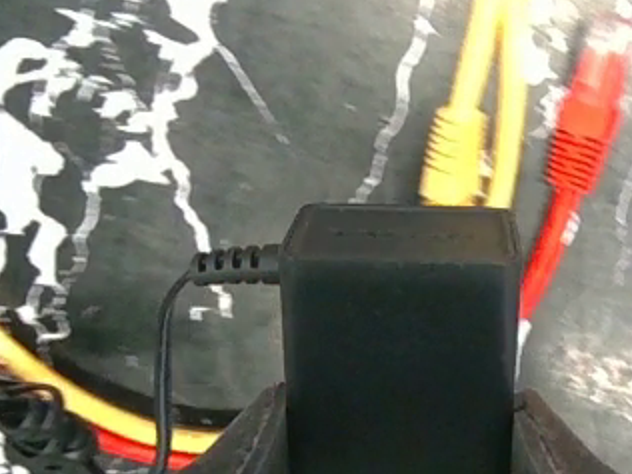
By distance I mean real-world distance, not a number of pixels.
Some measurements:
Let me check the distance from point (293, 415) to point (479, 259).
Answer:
around 3.8 centimetres
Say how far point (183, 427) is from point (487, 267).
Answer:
around 14.6 centimetres
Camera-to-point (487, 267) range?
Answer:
around 12.5 centimetres
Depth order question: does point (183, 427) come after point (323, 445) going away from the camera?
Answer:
yep
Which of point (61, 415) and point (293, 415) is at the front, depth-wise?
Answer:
point (293, 415)
